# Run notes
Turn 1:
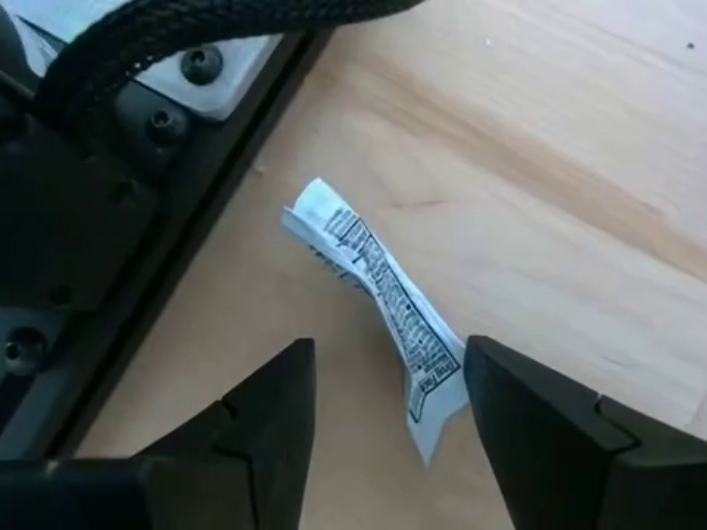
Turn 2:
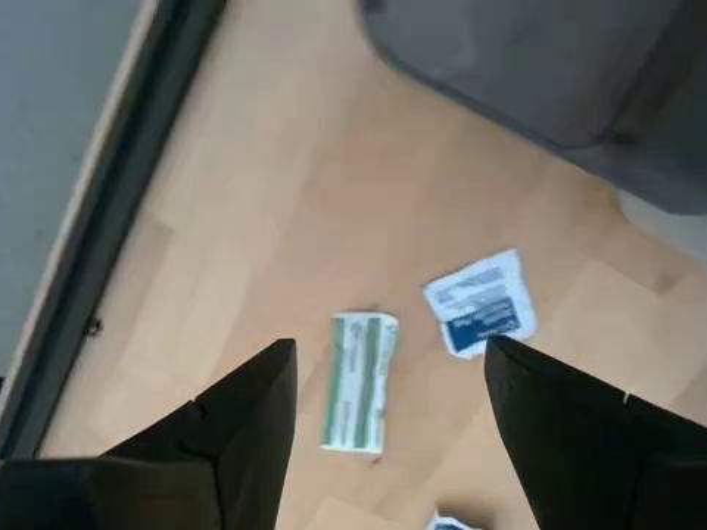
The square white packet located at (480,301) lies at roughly 24 centimetres from the camera.
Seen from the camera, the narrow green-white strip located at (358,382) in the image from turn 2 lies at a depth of 26 centimetres.
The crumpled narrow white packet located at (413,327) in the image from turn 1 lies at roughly 11 centimetres from the camera.
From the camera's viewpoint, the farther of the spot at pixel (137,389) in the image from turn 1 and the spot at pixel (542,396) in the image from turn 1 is the spot at pixel (137,389) in the image from turn 1.
